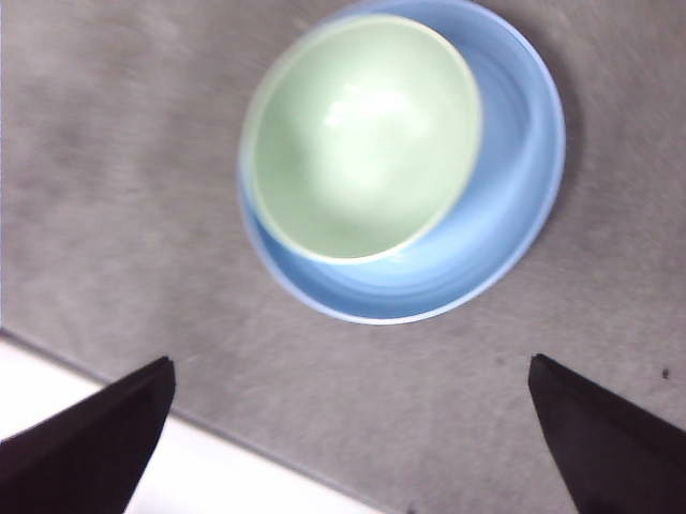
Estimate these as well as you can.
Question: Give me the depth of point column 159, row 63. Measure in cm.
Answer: Around 40.1 centimetres

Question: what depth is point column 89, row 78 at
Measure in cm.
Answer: Around 43.1 centimetres

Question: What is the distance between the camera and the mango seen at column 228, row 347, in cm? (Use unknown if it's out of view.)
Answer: unknown

